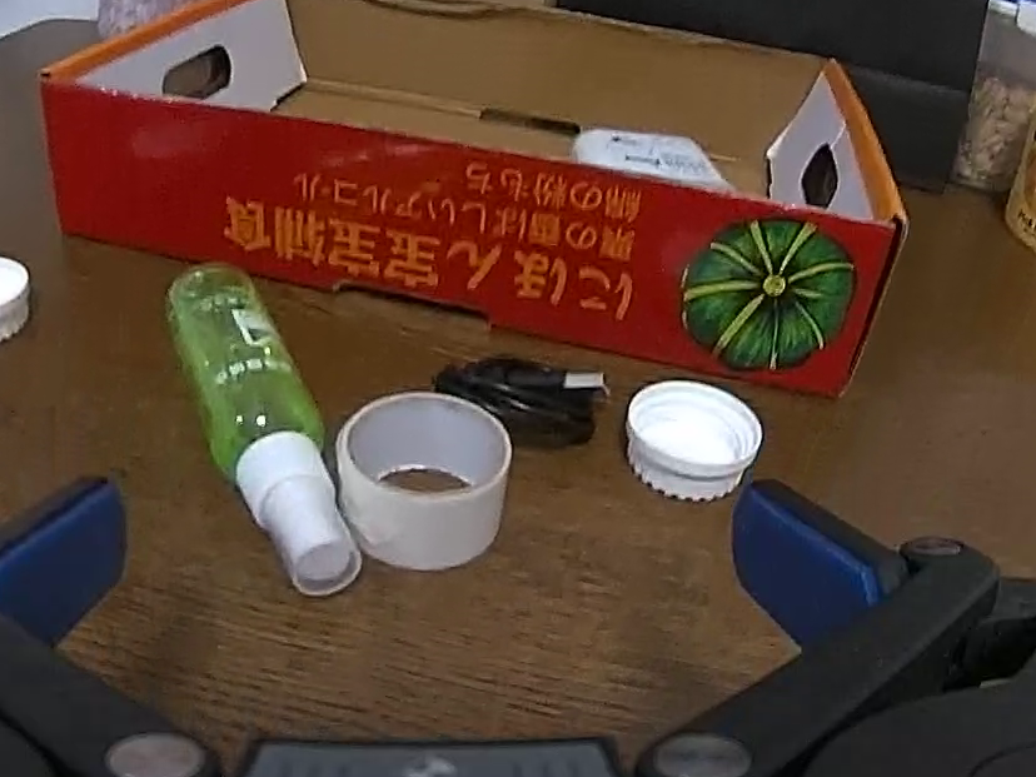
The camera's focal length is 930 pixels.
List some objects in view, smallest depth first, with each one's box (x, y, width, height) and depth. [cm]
1. white plastic cap: [235, 432, 127, 165], 22.8 cm
2. green spray bottle: [166, 265, 196, 331], 24.3 cm
3. white tape roll: [335, 393, 177, 178], 26.0 cm
4. white plastic cap: [627, 380, 136, 120], 26.7 cm
5. black coiled cable: [433, 355, 173, 93], 28.1 cm

